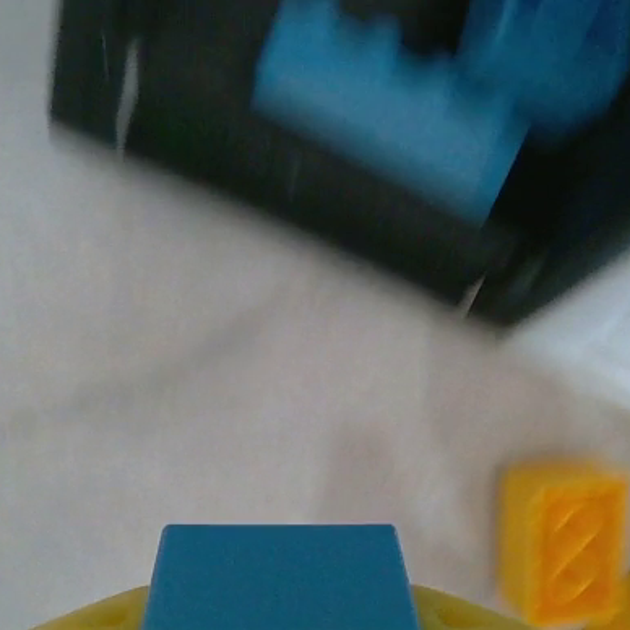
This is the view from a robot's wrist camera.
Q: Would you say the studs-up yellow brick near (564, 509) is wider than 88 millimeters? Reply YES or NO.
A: NO
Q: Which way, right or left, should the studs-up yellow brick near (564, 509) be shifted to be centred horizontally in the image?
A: Left
